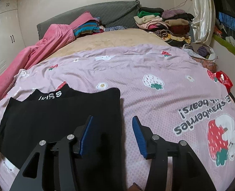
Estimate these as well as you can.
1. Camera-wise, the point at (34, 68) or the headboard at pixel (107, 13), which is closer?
point at (34, 68)
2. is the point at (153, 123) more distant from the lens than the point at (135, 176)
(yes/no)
Yes
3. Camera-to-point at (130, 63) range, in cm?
36
